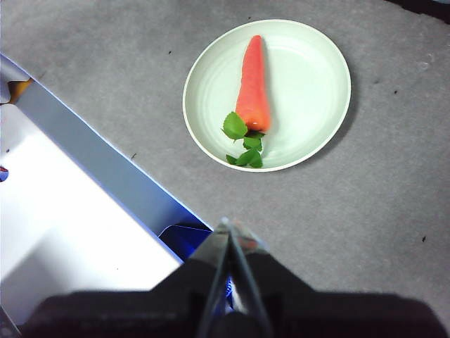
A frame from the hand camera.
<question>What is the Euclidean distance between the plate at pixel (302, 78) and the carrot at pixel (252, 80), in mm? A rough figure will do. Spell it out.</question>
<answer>sixty-seven millimetres</answer>
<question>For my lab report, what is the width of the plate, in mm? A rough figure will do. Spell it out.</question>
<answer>one hundred ninety-eight millimetres</answer>
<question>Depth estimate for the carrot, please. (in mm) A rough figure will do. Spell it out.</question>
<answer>three hundred seventy-three millimetres</answer>
